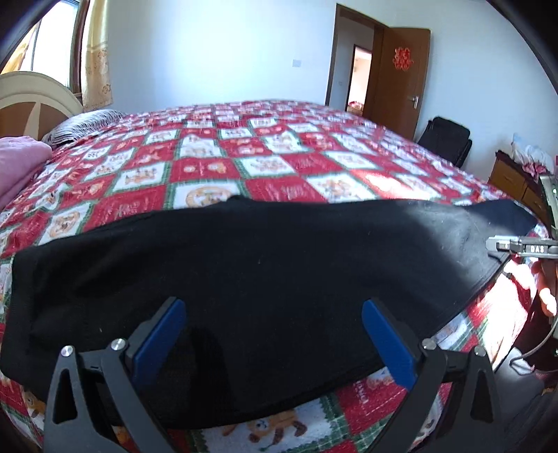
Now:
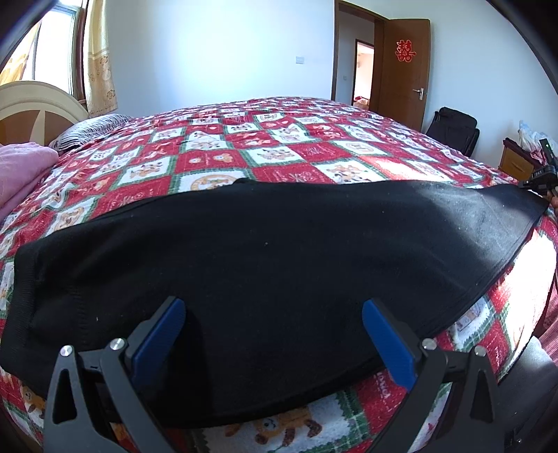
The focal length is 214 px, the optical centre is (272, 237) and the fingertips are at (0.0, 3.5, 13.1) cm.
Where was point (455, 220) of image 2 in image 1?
[439, 239]
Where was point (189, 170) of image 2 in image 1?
[184, 179]
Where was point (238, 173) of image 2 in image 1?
[231, 185]
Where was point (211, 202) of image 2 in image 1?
[208, 220]
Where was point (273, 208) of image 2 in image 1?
[267, 227]
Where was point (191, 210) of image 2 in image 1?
[190, 228]
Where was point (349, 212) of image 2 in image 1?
[338, 232]
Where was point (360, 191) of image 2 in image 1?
[350, 210]
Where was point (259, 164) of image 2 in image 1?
[252, 176]
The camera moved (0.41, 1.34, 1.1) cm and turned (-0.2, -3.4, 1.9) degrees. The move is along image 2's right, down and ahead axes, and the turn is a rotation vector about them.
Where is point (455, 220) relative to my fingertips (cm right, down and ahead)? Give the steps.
In image 1: (439, 239)
Lens distortion: too large to triangulate
Depth ~ 16.6 cm
Right of the camera ~ 19.7 cm
Down from the camera ~ -1.9 cm
Offset = (right, down, depth) - fingertips = (19.7, -1.9, 16.6) - (0.0, 3.5, 13.1) = (19.7, -5.4, 3.5) cm
Would the fingertips close on that exact spot? no
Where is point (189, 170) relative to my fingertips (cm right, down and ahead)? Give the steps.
In image 1: (184, 179)
Lens distortion: too large to triangulate
Depth ~ 24.5 cm
Right of the camera ~ -10.4 cm
Down from the camera ~ -8.5 cm
Offset = (right, down, depth) - fingertips = (-10.4, -8.5, 24.5) - (0.0, 3.5, 13.1) = (-10.4, -12.0, 11.4) cm
Would the fingertips close on that exact spot? no
